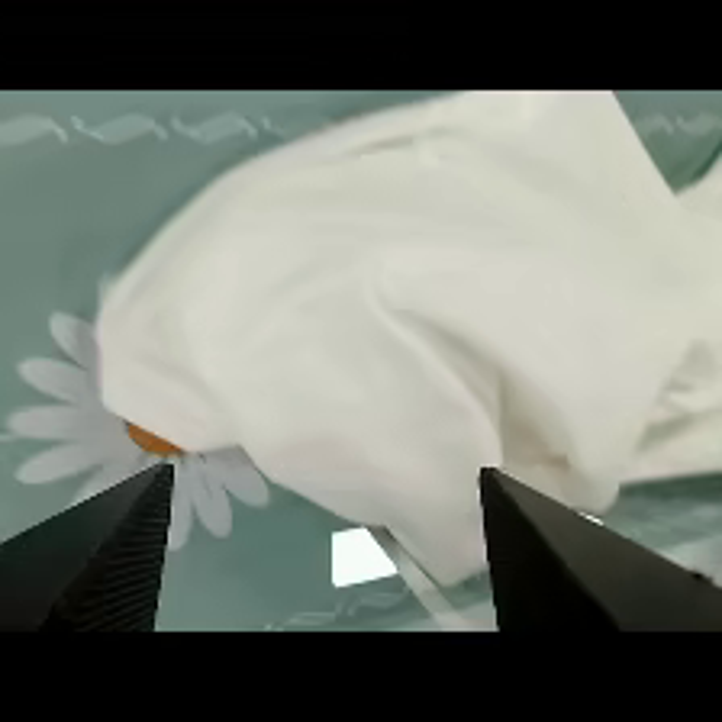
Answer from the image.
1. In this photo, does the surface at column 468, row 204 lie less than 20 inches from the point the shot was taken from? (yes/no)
yes
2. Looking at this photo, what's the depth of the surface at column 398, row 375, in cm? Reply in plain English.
The surface at column 398, row 375 sits 32.5 centimeters from the camera.
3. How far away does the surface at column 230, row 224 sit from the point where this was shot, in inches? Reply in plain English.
The distance from the camera to the surface at column 230, row 224 is 11.7 inches.
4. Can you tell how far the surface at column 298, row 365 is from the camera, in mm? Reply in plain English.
The surface at column 298, row 365 has a depth from the camera of 314 millimeters.
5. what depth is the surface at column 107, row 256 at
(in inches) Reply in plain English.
Looking through the camera, the surface at column 107, row 256 is about 11.1 inches away.
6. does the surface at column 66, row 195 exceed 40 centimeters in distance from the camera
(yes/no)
no
